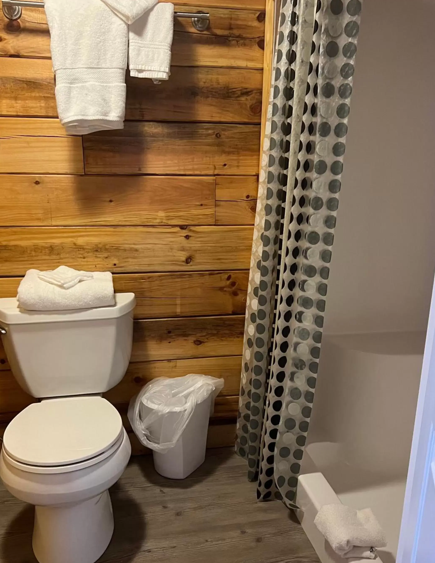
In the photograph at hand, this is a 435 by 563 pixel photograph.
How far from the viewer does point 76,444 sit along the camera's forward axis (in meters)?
1.58

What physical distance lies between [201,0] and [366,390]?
5.36 feet

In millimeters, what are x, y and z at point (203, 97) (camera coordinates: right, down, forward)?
(-55, -719, 1984)

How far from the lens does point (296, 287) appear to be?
1.76 m

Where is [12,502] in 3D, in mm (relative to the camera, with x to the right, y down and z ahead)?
(-800, 861, 1999)

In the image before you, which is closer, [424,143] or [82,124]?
[82,124]

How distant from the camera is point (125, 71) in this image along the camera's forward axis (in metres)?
1.80

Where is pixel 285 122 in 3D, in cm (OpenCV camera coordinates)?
(24, -56, 180)

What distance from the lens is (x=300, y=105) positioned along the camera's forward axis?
1.68 m

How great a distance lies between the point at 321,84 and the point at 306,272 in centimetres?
59

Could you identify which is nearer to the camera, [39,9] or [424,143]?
[39,9]

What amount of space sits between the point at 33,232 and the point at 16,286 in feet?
0.75

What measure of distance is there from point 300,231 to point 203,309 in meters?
0.67

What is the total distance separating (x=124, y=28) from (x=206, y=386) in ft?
4.53

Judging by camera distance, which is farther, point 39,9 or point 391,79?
point 391,79

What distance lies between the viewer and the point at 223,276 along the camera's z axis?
2.19 m

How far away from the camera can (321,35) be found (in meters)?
1.52

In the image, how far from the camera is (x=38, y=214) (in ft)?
6.46

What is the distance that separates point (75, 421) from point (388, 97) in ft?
5.88

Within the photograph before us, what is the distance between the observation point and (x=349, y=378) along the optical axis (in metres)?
2.07

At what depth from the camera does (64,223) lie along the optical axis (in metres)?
1.99
